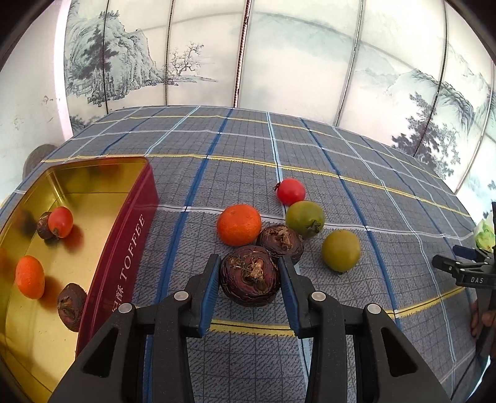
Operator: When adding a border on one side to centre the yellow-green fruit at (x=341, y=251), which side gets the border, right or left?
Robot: Right
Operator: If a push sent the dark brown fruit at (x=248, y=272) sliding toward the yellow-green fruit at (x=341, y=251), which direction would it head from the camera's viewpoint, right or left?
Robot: Right
